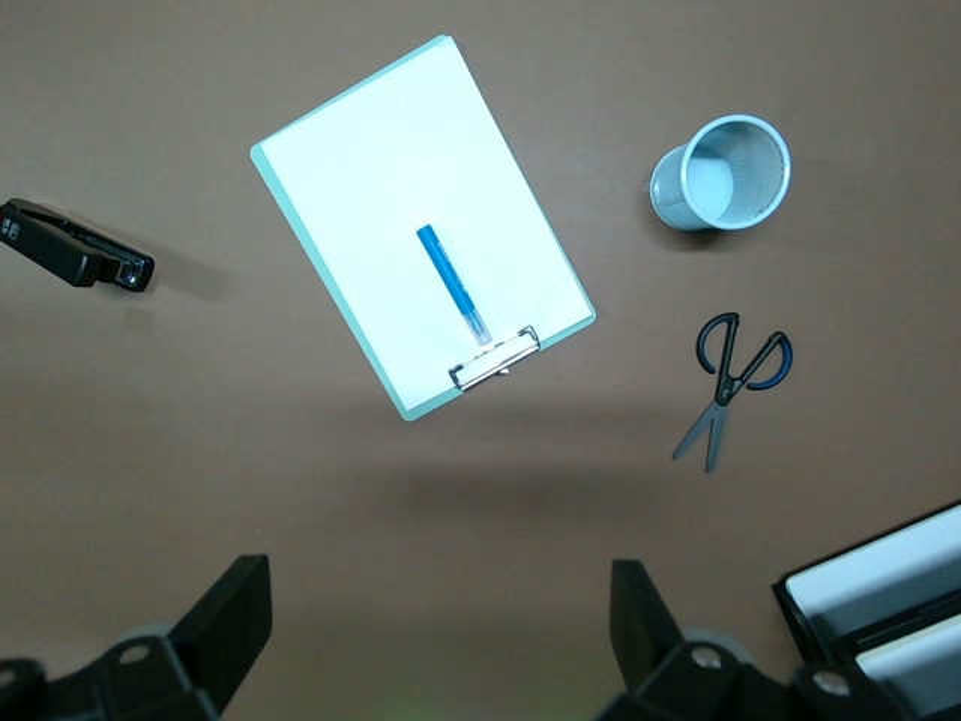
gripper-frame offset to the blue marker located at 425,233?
left by 0.042 meters, then up by 0.137 meters, then forward by 0.416 meters
